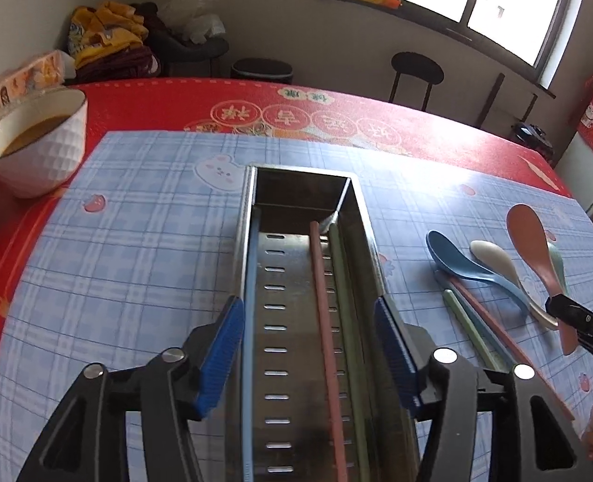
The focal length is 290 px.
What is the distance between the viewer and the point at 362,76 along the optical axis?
1.068m

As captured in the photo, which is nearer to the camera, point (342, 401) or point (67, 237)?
point (342, 401)

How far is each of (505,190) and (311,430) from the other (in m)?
0.448

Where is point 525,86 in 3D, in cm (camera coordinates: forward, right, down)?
(104.9, 128.2, -84.9)

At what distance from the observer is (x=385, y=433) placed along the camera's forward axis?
5.23 inches

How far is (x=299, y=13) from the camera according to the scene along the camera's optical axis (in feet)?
2.808

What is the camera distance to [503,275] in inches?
9.38

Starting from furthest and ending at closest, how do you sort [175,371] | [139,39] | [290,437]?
1. [139,39]
2. [290,437]
3. [175,371]

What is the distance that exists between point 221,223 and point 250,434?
0.535ft

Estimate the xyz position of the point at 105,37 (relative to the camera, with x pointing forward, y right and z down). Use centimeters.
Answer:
(45.9, -48.9, -49.8)

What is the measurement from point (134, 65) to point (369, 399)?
767mm

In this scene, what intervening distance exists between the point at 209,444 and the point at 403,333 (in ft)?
0.420

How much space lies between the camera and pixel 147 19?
23.69 inches

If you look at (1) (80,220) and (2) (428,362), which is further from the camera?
(1) (80,220)

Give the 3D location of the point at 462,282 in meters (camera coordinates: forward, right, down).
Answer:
(0.236, 0.155, 0.041)

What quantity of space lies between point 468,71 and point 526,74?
536mm

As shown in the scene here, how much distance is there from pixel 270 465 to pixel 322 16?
4.105ft

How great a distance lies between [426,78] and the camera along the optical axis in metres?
0.991

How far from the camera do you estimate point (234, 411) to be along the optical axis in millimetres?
114

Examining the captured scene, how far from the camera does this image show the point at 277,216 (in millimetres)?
251

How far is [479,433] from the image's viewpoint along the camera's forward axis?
144mm

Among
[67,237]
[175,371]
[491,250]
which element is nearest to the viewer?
[175,371]

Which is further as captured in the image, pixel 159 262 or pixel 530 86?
pixel 530 86
